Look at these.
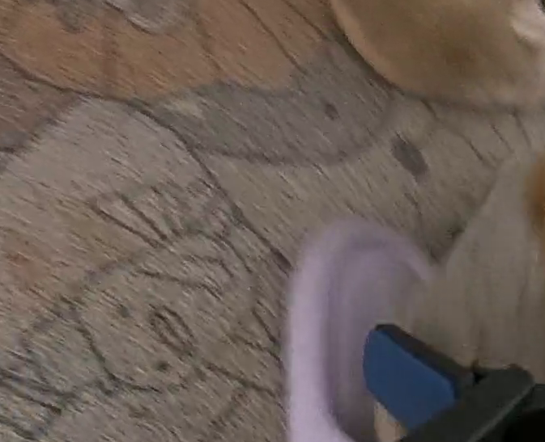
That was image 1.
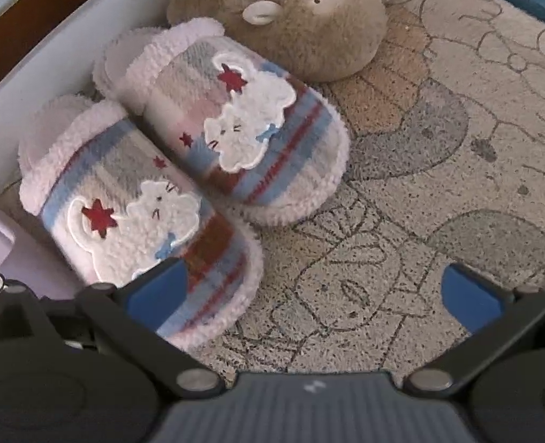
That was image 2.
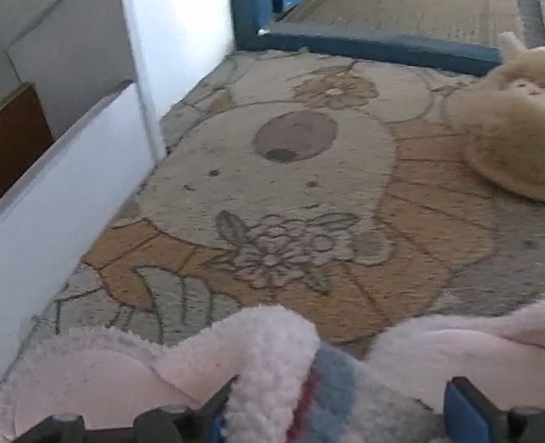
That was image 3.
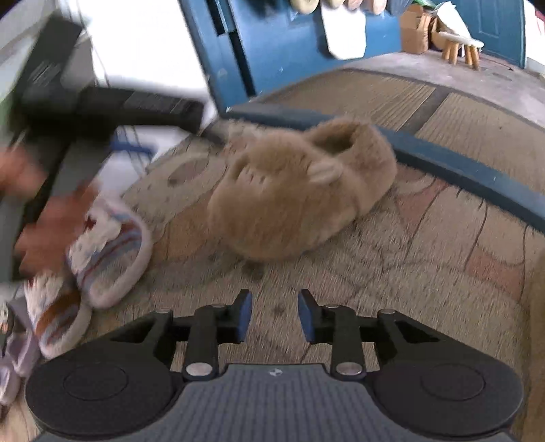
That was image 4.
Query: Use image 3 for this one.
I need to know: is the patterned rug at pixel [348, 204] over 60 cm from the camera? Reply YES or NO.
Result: NO.
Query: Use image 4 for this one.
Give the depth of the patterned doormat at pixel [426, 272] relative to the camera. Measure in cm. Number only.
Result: 21.2
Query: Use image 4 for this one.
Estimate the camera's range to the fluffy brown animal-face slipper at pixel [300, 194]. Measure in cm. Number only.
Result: 21.2
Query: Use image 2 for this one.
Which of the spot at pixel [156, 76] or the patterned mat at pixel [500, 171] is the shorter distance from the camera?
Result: spot at pixel [156, 76]
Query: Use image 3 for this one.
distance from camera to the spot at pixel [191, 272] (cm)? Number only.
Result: 33.4
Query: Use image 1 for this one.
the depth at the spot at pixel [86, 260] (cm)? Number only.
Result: 25.5
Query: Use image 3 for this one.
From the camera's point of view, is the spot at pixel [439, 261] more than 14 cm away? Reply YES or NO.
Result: YES.
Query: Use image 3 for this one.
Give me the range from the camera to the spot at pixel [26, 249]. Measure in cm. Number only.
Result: 30.1
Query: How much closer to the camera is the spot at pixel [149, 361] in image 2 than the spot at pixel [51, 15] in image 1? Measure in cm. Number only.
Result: 22.1
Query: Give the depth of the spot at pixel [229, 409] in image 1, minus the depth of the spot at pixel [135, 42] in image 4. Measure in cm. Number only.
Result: -8.6
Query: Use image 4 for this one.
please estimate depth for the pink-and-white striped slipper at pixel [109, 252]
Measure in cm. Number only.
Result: 25.5
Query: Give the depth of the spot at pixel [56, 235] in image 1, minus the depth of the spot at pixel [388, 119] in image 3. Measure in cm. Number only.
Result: -19.8
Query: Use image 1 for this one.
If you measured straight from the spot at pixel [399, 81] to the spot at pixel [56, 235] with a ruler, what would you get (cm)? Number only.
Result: 21.7
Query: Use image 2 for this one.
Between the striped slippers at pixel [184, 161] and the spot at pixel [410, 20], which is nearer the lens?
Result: striped slippers at pixel [184, 161]
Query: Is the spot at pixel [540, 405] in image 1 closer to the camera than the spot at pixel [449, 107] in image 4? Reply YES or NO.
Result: YES.
